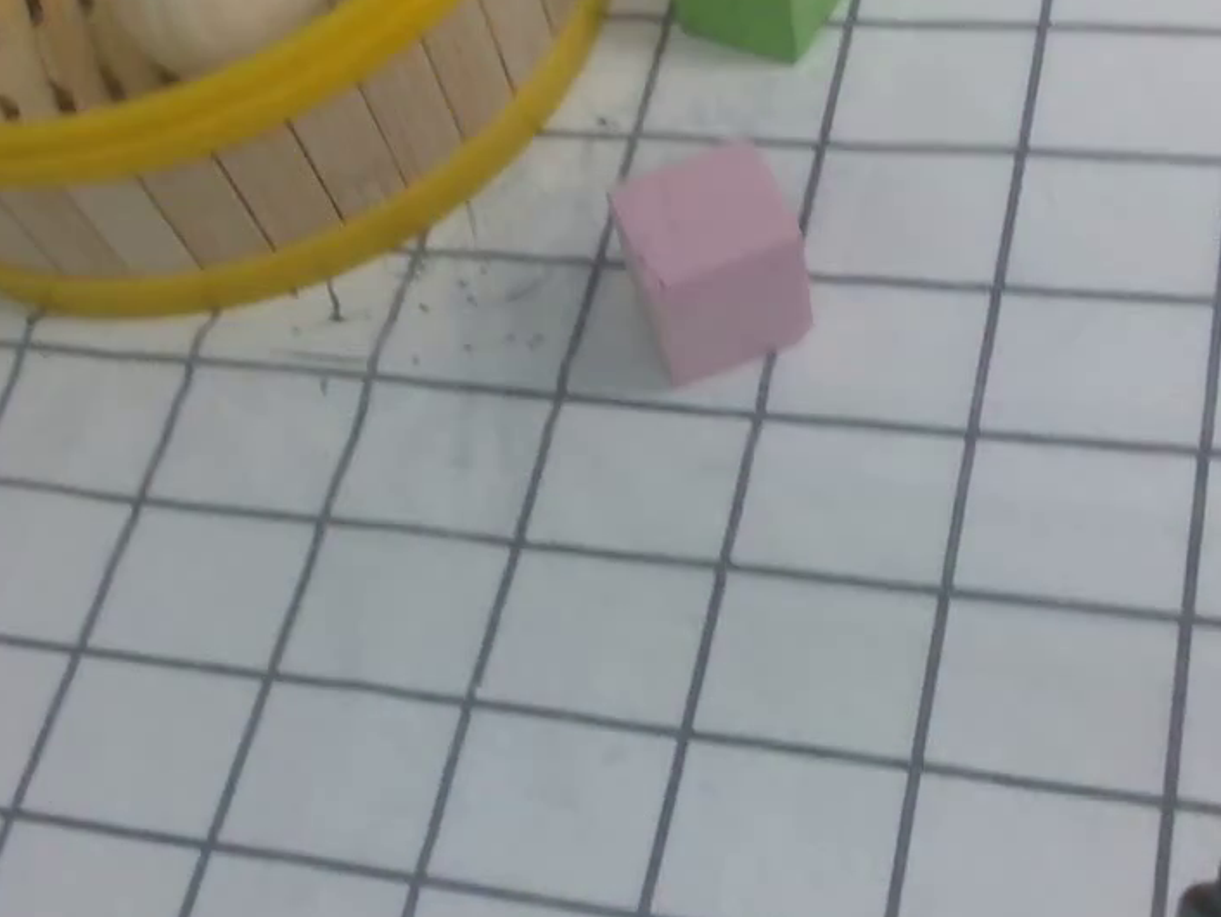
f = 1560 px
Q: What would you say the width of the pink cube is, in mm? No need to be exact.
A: approximately 36 millimetres
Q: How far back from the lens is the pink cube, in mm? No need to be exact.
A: approximately 333 millimetres
